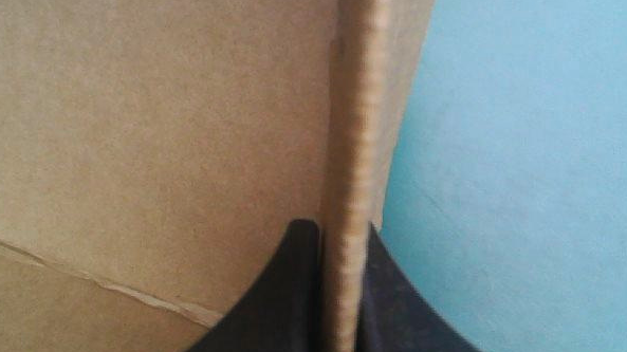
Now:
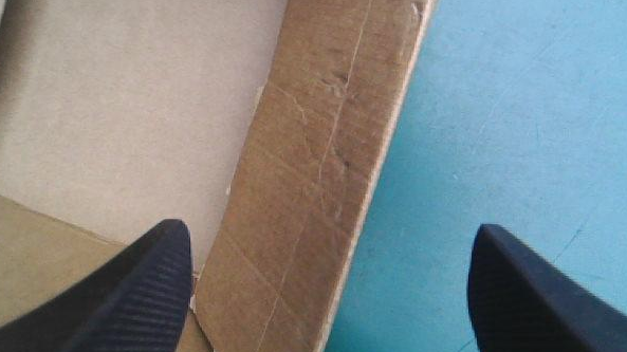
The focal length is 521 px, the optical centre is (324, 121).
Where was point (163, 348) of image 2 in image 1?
on the gripper
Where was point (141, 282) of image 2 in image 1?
on the gripper
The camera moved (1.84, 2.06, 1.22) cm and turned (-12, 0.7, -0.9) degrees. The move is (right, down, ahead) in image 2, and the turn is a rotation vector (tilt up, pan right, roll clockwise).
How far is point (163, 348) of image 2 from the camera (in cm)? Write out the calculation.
In image 1: it moves with the camera, so can't triangulate
Estimated depth ≈ 10.5 cm
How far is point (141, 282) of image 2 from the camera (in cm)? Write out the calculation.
In image 1: it moves with the camera, so can't triangulate
Estimated depth ≈ 9.3 cm
